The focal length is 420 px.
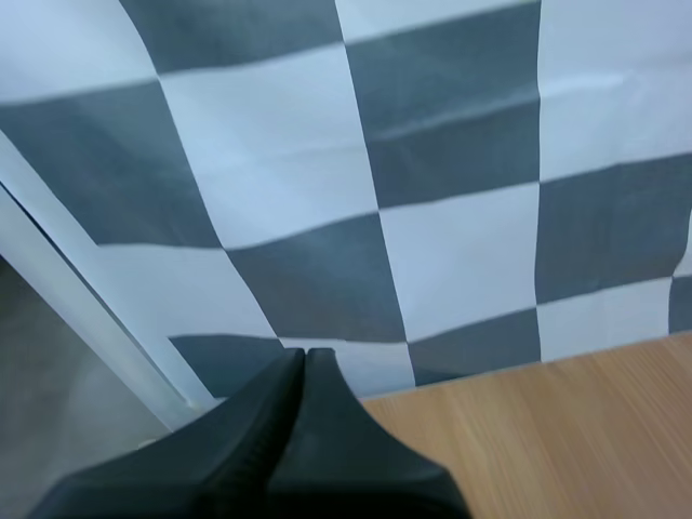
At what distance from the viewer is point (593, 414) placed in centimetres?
45.2

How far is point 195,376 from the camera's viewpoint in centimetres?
60.7

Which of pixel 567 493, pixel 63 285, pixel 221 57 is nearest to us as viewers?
pixel 221 57

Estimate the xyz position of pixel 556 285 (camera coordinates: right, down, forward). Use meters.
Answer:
(0.228, 0.031, 0.471)

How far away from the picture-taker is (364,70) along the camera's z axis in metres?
0.338

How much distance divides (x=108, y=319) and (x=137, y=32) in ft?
1.103

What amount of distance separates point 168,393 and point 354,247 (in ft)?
1.251

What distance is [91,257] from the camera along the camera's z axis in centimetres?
45.1

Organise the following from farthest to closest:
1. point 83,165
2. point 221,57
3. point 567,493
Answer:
point 567,493
point 83,165
point 221,57

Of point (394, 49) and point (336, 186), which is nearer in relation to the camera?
point (394, 49)

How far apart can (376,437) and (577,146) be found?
1.311 feet

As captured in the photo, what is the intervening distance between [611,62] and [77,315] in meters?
0.583

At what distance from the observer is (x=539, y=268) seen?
1.505ft

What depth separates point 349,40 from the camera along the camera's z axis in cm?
32.5

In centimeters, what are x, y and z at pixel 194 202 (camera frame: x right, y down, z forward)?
(-14.8, -5.2, 38.9)

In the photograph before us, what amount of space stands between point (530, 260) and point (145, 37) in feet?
1.344

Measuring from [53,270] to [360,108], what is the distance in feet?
1.176

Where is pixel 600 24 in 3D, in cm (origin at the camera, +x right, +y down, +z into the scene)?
(19.6, -18.6, 33.0)

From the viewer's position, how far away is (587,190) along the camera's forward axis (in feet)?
1.346

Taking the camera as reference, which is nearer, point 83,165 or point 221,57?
point 221,57

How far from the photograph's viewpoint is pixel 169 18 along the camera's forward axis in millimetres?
306

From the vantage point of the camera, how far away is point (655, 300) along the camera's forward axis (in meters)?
0.488
